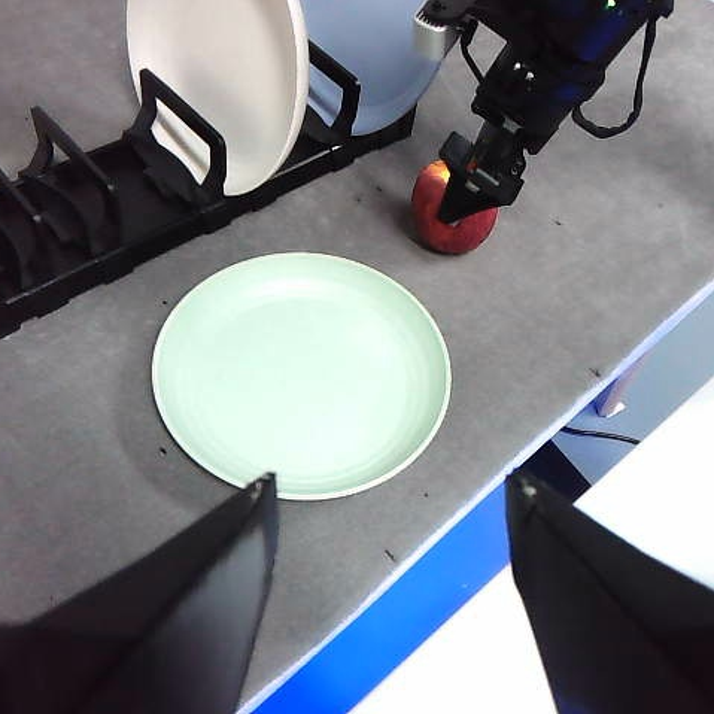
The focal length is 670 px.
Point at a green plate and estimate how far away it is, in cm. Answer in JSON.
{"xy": [301, 370], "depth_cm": 47.7}
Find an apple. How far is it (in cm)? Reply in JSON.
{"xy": [462, 236], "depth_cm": 55.2}
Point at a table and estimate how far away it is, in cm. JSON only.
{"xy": [26, 446], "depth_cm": 42.6}
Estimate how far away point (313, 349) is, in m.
0.488
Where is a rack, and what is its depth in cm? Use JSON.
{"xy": [69, 222], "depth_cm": 50.8}
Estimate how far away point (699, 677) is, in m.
0.069
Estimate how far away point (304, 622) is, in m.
0.390
